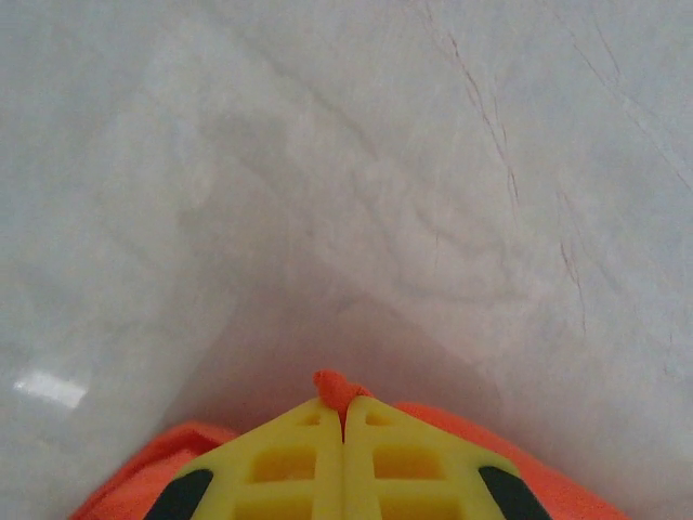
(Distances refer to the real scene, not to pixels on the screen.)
[request] If I drew a straight line from the spot at pixel (x=47, y=34) to the spot at pixel (x=286, y=444), how long would it be?
[reply] The distance is about 5.8 inches.
[request] How much is the distance from the spot at pixel (x=337, y=430) to the spot at pixel (x=357, y=295)?
[reply] 4.1 inches
[request] If I'm looking through this camera, how far away is the spot at pixel (x=591, y=420)?
[reply] It's 8.8 inches away.
[request] which of the spot at pixel (x=494, y=390) and the spot at pixel (x=337, y=430) does the camera see from farther away
[reply] I'd go with the spot at pixel (x=494, y=390).
[request] How much distance separates the camera from the spot at pixel (x=225, y=360)?
[reply] Estimated at 6.8 inches.
[request] Is the spot at pixel (x=47, y=34) at a shallower depth than the spot at pixel (x=357, y=295)? (yes/no)
[reply] yes
